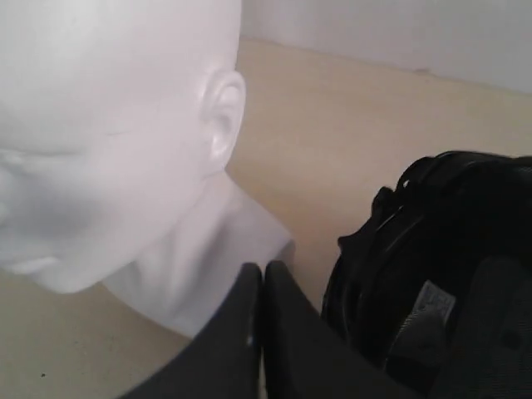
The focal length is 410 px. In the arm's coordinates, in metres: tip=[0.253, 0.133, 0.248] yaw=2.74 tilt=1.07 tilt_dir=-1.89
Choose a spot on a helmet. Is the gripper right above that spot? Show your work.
Helmet: at (440, 283)
Going straight down, the gripper lands: below the image
Offset right in the image: about 0.114 m
Offset up in the image: about 0.096 m
Image right, in the arm's axes = (cos(yaw), sin(yaw)) = (cos(2.74), sin(2.74)) = (-0.920, 0.391)
Image up, in the arm's axes = (-sin(yaw), cos(yaw)) = (-0.391, -0.920)
Move = offset right * image right + offset up * image up = 0.114 * (-0.920, 0.391) + 0.096 * (-0.391, -0.920) = (-0.142, -0.044) m
Goal = tip + move = (0.253, 0.133) + (-0.142, -0.044) = (0.111, 0.089) m
Length of the move = sqrt((-0.142)^2 + (-0.044)^2) = 0.149 m
Lined up (within 0.02 m)? 0.149 >= 0.02, so no
